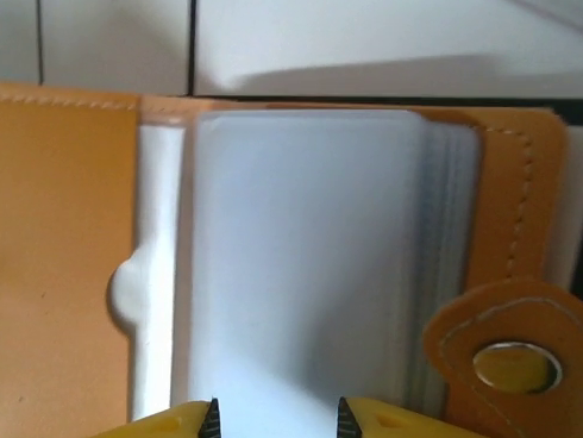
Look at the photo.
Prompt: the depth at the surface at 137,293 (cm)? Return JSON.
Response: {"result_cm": 12.8}

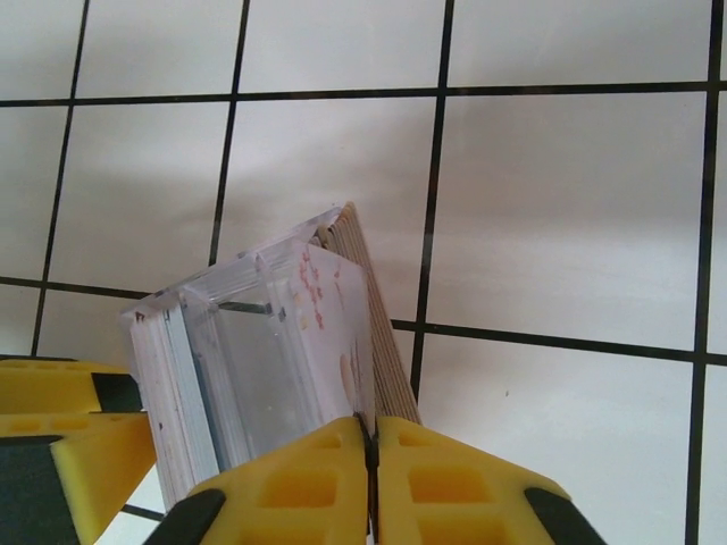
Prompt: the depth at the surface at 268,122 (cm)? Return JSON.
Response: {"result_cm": 21.0}

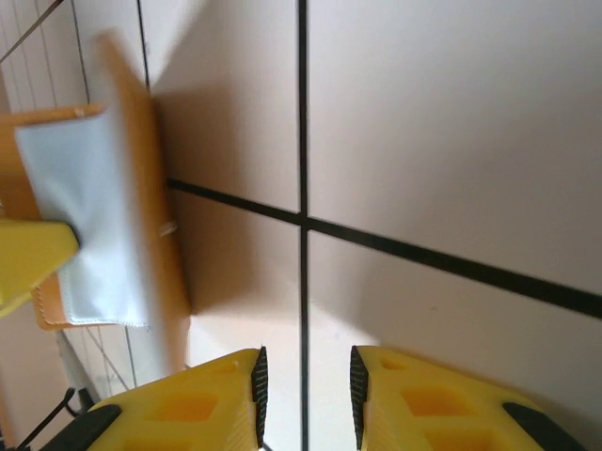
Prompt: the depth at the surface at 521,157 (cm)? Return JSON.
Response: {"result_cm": 6.1}

